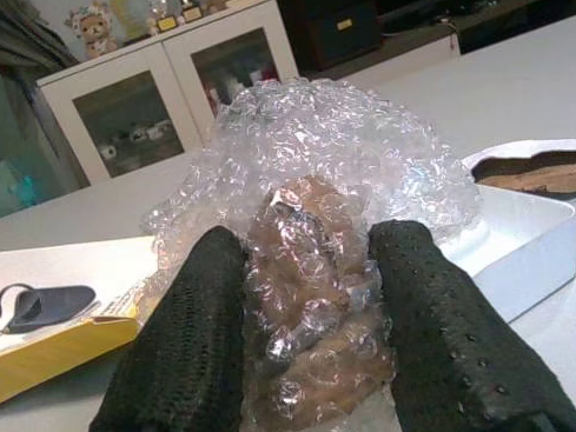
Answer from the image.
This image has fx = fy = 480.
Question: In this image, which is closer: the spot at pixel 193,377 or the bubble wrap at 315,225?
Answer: spot at pixel 193,377

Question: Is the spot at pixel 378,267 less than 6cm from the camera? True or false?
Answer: false

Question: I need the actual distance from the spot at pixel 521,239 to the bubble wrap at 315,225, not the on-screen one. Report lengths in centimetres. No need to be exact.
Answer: 15

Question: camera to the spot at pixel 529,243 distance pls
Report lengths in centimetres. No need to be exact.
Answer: 19

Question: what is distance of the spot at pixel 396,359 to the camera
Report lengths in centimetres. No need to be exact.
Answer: 8

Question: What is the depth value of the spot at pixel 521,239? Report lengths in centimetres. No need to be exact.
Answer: 21

